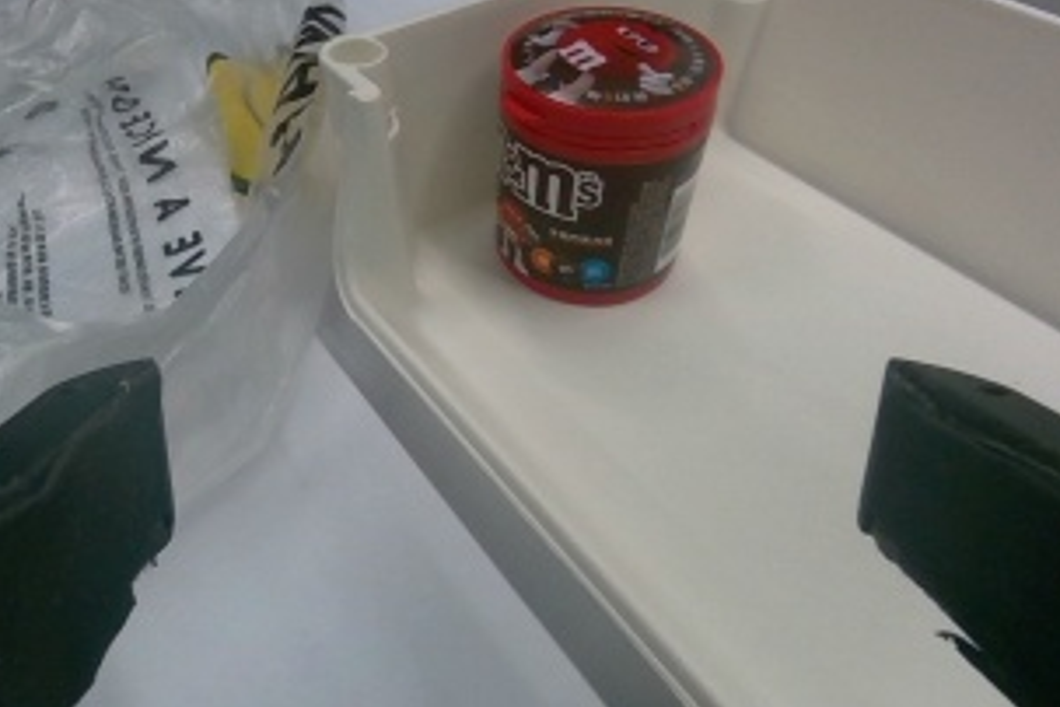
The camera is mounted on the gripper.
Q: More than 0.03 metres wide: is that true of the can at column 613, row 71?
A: yes
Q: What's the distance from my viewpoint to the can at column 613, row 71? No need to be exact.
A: 21 centimetres
